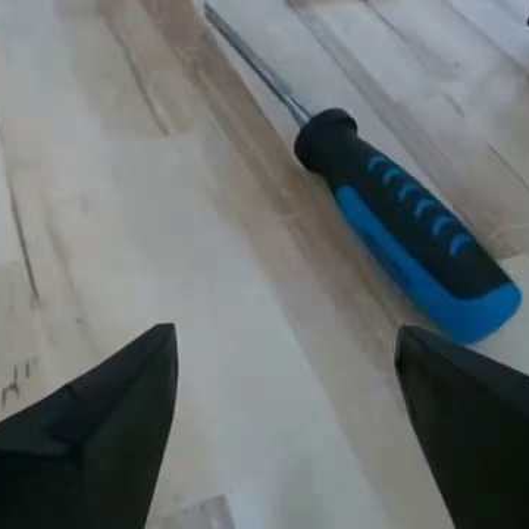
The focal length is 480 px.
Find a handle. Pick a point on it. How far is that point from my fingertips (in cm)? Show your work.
Where the fingertips would meet: at (292, 348), depth ≈ 10.9 cm
Handle: at (418, 235), depth ≈ 18.2 cm
Ahead = object depth - fingertip depth = 18.2 - 10.9 = 7.3 cm
Right of the fingertips ≈ 5.6 cm
Down from the fingertips ≈ -3.1 cm
Straight-line distance = √(ahead² + right² + down²) = √(7.3² + 5.6² + (-3.1)²) = 9.7 cm
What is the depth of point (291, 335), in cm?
18.4
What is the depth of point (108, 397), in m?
0.070
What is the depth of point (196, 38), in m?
0.296
